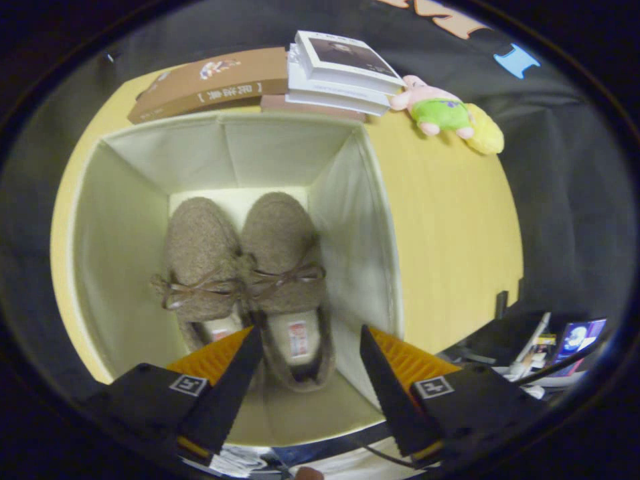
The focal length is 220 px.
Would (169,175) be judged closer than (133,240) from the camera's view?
No

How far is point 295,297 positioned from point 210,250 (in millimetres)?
88

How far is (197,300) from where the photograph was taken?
0.138 metres

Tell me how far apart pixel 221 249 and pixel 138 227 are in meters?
0.097

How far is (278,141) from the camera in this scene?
152 mm

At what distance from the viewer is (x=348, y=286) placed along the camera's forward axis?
0.598 feet

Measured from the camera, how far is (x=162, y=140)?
0.367 ft

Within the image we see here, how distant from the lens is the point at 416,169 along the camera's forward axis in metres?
0.369

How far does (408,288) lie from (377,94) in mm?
377

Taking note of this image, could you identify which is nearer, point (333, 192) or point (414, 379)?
point (414, 379)

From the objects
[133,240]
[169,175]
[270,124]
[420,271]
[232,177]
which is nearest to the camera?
[270,124]

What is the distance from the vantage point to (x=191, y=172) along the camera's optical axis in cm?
17.8

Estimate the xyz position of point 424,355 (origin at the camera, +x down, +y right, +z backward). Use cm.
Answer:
(6.9, 5.6, -9.1)

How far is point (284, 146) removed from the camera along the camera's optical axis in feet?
0.532

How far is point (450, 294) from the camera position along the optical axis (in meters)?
0.348

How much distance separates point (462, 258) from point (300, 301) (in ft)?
1.152

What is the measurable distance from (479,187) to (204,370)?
0.628m

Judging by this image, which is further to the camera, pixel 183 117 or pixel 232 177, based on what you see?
pixel 232 177

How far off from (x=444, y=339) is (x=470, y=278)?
0.151m

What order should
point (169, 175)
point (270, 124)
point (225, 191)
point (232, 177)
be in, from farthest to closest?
point (225, 191), point (232, 177), point (169, 175), point (270, 124)

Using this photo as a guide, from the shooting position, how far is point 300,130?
137 millimetres

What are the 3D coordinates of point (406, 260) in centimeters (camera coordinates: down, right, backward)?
(3.6, 13.6, -32.8)

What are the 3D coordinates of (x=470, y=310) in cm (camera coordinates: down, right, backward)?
(16.9, 31.9, -36.3)
